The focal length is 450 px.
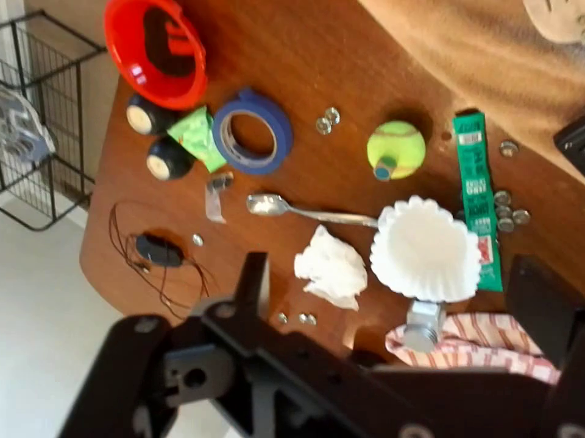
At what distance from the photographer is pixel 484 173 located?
0.490 m

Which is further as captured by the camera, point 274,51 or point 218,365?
point 274,51

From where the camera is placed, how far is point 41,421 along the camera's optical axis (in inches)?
72.17

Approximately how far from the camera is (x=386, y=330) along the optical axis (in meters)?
0.763

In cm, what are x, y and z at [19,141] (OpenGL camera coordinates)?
(-119.5, 34.0, -198.6)

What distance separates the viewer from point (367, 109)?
0.520 m

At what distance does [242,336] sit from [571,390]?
66 millimetres

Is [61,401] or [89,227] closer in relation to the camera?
[89,227]

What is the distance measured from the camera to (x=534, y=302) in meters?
0.139

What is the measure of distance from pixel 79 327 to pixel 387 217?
1995 millimetres

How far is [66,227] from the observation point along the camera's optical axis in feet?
8.068

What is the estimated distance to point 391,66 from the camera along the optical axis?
1.561 ft

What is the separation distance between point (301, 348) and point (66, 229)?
2.654 meters

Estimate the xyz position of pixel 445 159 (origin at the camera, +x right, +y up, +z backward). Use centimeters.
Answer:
(17.7, 6.9, -51.6)

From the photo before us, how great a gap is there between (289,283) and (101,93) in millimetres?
1352

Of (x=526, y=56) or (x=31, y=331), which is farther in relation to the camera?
(x=31, y=331)

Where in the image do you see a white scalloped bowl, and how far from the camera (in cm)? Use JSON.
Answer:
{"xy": [426, 246], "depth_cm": 60.2}

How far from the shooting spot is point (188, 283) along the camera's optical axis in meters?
0.956
